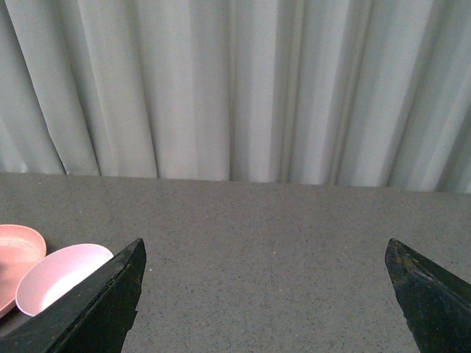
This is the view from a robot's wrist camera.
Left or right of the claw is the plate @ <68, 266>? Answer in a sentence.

Pretty sure it's left.

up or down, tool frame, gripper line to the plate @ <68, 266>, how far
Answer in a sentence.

I'd say 25.9 cm down.

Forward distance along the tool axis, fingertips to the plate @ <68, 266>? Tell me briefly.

About 23.3 cm, forward only.

